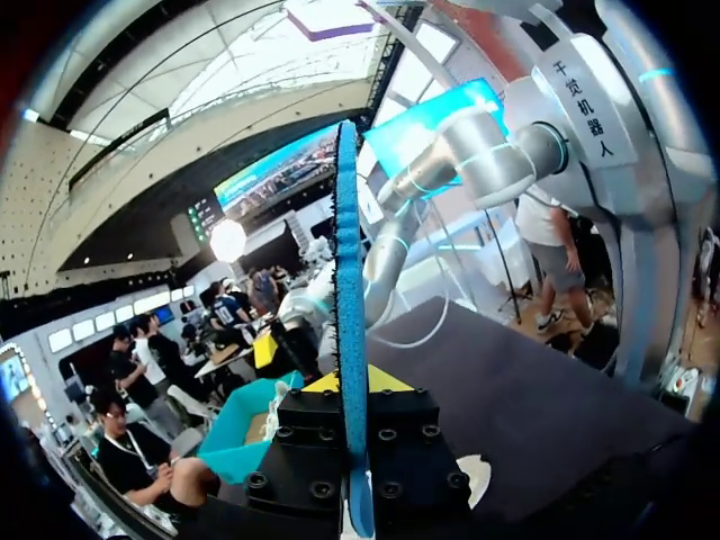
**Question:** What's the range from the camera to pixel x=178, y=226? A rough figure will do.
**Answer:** Its depth is about 5.5 m.

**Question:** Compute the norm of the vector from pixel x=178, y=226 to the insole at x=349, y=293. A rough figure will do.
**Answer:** Straight line: 7.8 m.

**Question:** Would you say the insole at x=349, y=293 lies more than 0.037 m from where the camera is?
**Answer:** yes

